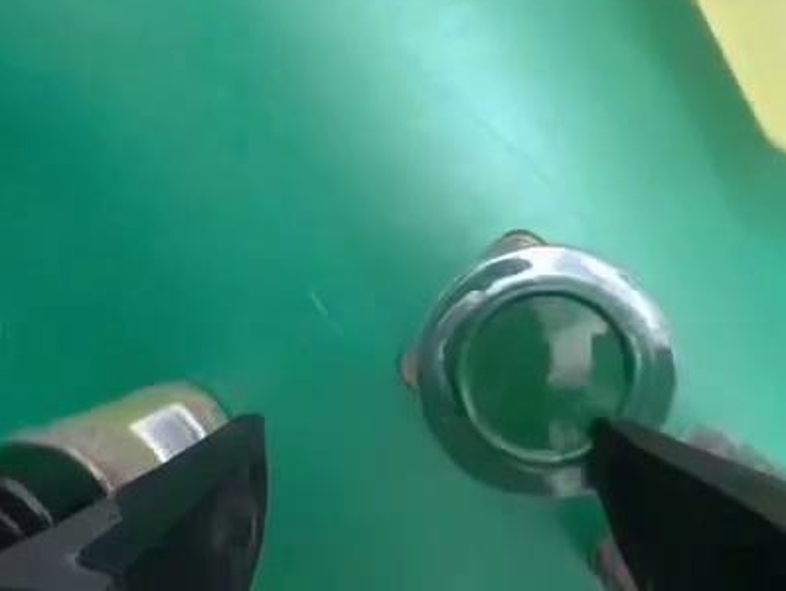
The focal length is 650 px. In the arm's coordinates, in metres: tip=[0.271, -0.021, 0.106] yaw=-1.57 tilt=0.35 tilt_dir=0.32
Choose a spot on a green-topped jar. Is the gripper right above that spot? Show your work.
Green-topped jar: pixel (546, 366)
Going straight down, the gripper lands at: (445, 441)
Offset right in the picture ≈ 0.017 m
Offset up in the picture ≈ 0.013 m
Picture right, in the arm's axes = (cos(yaw), sin(yaw)) = (cos(-1.57), sin(-1.57)) = (0.001, -1.000)
Picture up, in the arm's axes = (-sin(yaw), cos(yaw)) = (1.000, 0.001)
Move = offset right * picture right + offset up * picture up = 0.017 * (0.001, -1.000) + 0.013 * (1.000, 0.001) = (0.013, -0.017) m
Goal = tip + move = (0.271, -0.021) + (0.013, -0.017) = (0.284, -0.038) m
Distance to move = sqrt(0.013^2 + (-0.017)^2) = 0.021 m
Lined up (within 0.02 m)? 0.021 >= 0.02, so no
